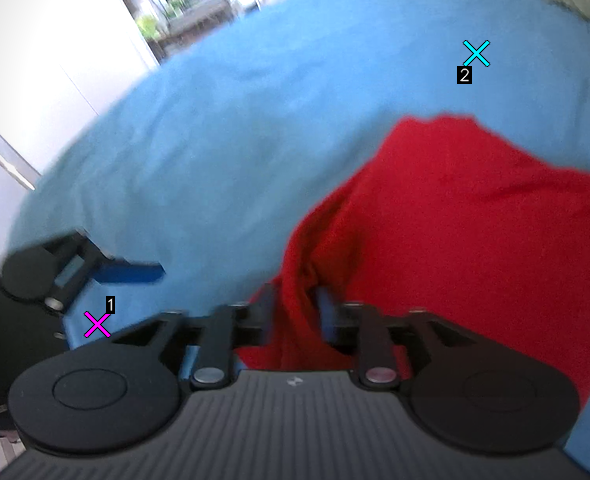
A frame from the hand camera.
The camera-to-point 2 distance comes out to 0.290 m.
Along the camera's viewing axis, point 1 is 0.206 m out.
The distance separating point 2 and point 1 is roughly 0.554 m.
